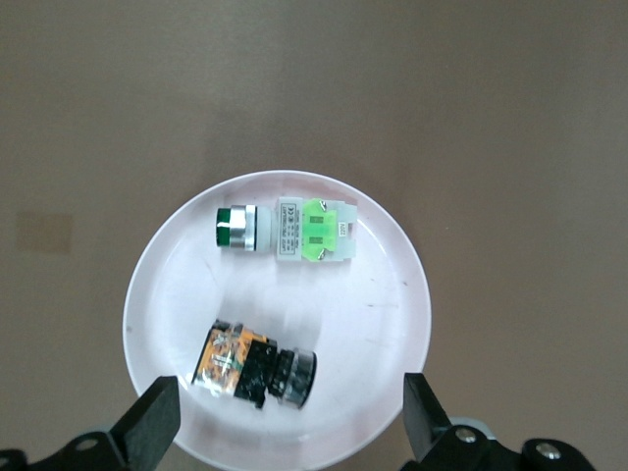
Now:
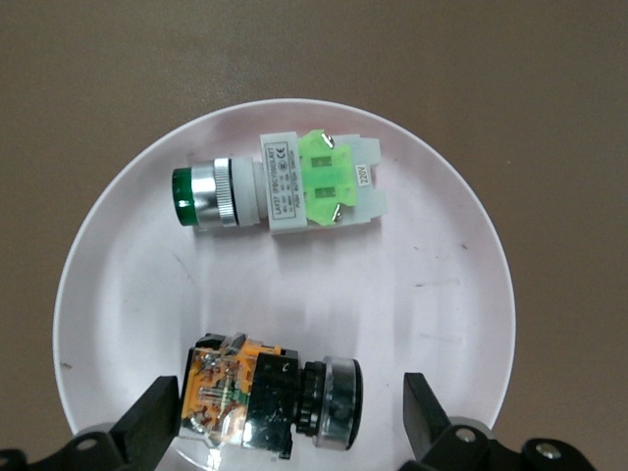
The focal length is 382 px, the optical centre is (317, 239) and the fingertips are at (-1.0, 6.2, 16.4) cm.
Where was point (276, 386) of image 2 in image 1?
[261, 362]
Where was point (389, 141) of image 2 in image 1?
[364, 207]
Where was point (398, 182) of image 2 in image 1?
[366, 233]
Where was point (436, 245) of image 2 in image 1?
[386, 280]
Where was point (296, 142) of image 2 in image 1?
[302, 205]
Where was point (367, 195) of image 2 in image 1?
[343, 244]
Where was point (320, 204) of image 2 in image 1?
[311, 247]
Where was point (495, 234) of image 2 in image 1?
[424, 280]
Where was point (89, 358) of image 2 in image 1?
[142, 325]
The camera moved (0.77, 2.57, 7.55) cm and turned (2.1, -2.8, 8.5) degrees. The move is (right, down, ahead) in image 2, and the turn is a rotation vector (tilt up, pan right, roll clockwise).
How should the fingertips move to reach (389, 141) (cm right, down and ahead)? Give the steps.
In image 1: (364, 207)
Lens distortion: small
With the camera's turn undone = (364, 207) rotated by (-2.1, 2.8, -8.5) degrees = (379, 213)
Disparity in y = 213 − 141 = 72 px
Pixels from centre = 213 − 239 = -26 px
Depth = (focal length × move down − pixels from centre × move ahead) ÷ disparity = (382 × 2.57 − (-26) × 7.55) ÷ 72 = (981.74 − (-196.3)) ÷ 72 = 1178.04 ÷ 72 = 16.4 cm
Right of the camera = (x − centre x) × depth ÷ focal length = (389 − 317) × 16.4 ÷ 382 = 3.1 cm
Down from the camera = (y − centre y) × depth ÷ focal length = (141 − 239) × 16.4 ÷ 382 = -4.2 cm
From the fingertips = (right, down, depth) − fingertips = (3.1, -4.2, 16.4) − (-1.0, 6.2, 16.4) = (4.1, -10.4, 0.0) cm
Is that point where the fingertips would close? no
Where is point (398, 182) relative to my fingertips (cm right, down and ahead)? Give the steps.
In image 1: (366, 233)
Lens distortion: small
With the camera's turn undone = (366, 233) rotated by (-2.1, 2.8, -8.5) degrees = (385, 238)
Disparity in y = 238 − 182 = 56 px
Pixels from centre = 238 − 239 = -1 px
Depth = (focal length × move down − pixels from centre × move ahead) ÷ disparity = (382 × 2.57 − (-1) × 7.55) ÷ 56 = (981.74 − (-7.55)) ÷ 56 = 989.29 ÷ 56 = 17.7 cm
Right of the camera = (x − centre x) × depth ÷ focal length = (398 − 317) × 17.7 ÷ 382 = 3.8 cm
Down from the camera = (y − centre y) × depth ÷ focal length = (182 − 239) × 17.7 ÷ 382 = -2.6 cm
From the fingertips = (right, down, depth) − fingertips = (3.8, -2.6, 17.7) − (-1.0, 6.2, 16.4) = (4.8, -8.8, 1.3) cm
Is that point where the fingertips would close? no
